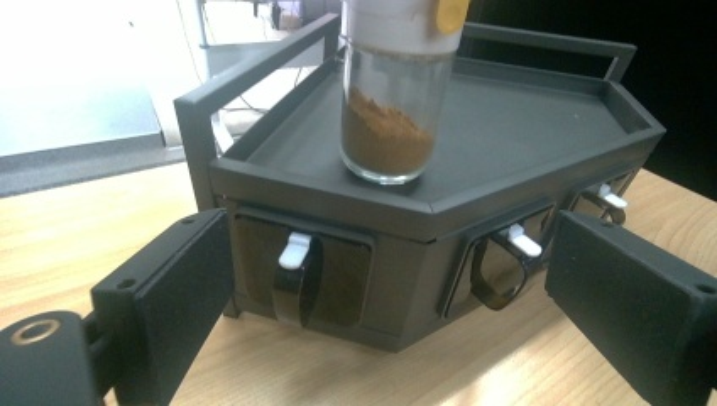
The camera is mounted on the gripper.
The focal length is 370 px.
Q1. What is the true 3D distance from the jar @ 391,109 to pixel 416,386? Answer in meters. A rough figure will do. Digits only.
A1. 0.17

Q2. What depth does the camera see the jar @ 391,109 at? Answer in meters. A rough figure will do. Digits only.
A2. 0.19

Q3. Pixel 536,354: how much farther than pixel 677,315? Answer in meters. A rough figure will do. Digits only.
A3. 0.18

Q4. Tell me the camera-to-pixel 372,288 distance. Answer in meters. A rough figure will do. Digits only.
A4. 0.21

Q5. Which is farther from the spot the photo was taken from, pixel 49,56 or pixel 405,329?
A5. pixel 49,56

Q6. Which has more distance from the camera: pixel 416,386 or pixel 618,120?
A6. pixel 618,120

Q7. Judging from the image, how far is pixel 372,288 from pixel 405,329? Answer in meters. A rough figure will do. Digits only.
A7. 0.04

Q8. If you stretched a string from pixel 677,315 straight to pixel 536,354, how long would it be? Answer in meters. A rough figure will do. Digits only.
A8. 0.21

